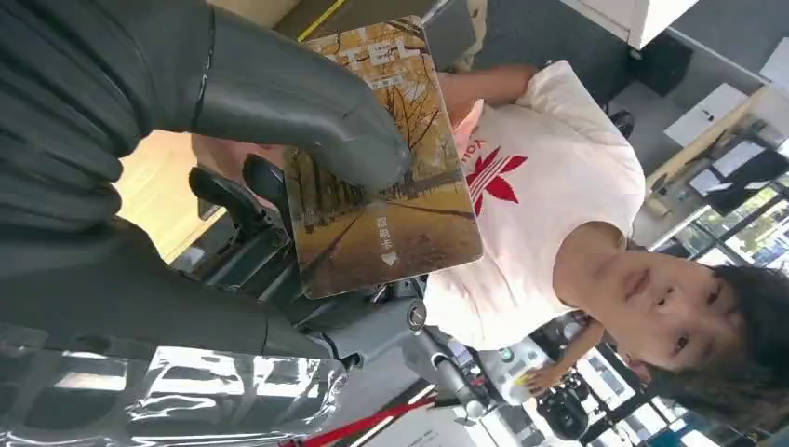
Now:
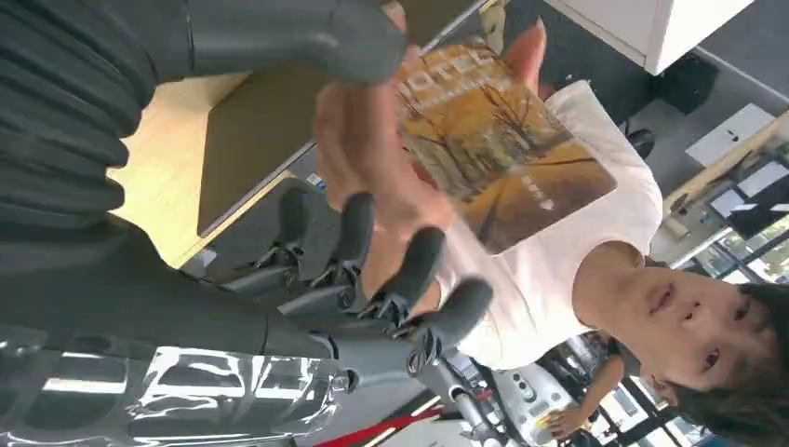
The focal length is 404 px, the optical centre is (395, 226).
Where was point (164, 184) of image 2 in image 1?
[154, 174]
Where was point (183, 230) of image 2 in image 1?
[175, 221]
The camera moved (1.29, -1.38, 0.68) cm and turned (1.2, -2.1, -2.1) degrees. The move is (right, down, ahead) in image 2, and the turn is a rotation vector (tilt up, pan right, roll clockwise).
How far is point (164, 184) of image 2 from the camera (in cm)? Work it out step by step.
Same point in image 1: (154, 174)
Lens distortion: small
With the camera's turn undone = (154, 174) rotated by (-1.2, 2.1, 2.1) degrees = (176, 175)
Parallax in x = 176 − 164 = 12 px
Pixels from centre = 176 − 395 = -219 px
Depth = (focal length × move right − pixels from centre × move ahead) ÷ parallax = (404 × 1.29 − (-219) × 0.68) ÷ 12 = (521.16 − (-148.92)) ÷ 12 = 670.08 ÷ 12 = 55.8 cm
